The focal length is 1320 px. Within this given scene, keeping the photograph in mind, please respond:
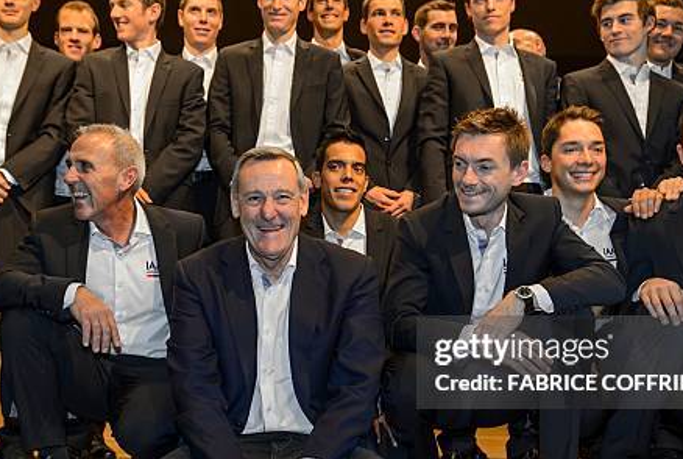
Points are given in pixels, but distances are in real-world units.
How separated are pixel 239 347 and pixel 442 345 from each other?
2.11ft

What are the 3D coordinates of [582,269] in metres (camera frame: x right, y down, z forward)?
(0.67, 0.11, 3.70)

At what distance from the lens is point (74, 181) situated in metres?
3.84

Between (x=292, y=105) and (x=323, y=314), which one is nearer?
(x=323, y=314)

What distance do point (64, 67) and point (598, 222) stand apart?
6.72 feet

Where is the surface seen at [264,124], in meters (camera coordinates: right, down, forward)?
(-0.29, -0.40, 4.97)

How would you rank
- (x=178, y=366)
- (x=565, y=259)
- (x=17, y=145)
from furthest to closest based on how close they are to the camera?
(x=17, y=145), (x=565, y=259), (x=178, y=366)

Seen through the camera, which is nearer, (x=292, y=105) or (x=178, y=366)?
(x=178, y=366)

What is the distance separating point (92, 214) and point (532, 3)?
4154 millimetres

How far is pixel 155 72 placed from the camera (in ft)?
16.1

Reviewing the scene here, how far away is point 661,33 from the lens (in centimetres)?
532

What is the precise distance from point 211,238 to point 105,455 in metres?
1.08

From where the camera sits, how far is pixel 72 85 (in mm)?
4929

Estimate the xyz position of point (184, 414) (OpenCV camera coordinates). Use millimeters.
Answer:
(-376, 443, 3157)

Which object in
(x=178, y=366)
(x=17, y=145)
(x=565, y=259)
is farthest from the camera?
(x=17, y=145)

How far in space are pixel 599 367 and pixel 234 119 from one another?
1885 mm

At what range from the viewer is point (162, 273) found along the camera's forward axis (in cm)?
383

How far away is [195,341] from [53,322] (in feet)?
2.12

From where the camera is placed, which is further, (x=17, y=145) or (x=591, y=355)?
(x=17, y=145)

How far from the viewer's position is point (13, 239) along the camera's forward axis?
4.69m

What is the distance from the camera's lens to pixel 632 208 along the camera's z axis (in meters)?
4.11

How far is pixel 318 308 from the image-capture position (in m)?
3.29

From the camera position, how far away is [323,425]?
10.2 ft
